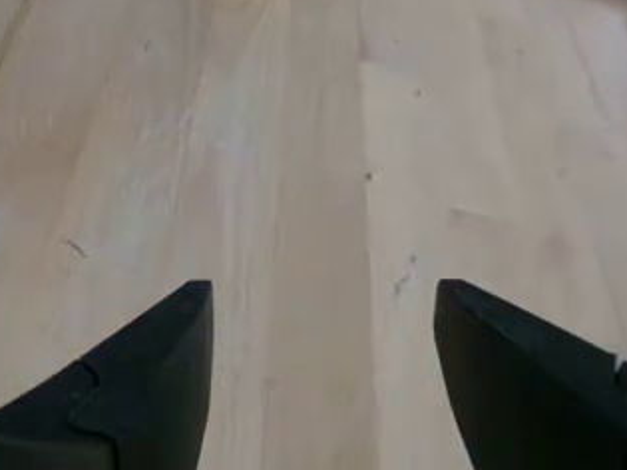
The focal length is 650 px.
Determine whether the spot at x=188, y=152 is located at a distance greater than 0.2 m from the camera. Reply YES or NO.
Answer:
YES.
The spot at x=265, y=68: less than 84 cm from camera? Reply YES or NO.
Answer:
YES.
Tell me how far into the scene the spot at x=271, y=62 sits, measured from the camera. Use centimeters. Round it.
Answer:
36 cm.
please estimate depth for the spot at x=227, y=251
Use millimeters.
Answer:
278 mm.
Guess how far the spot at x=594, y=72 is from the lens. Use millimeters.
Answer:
484 mm.
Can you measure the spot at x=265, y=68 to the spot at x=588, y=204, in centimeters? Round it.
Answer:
21 cm.
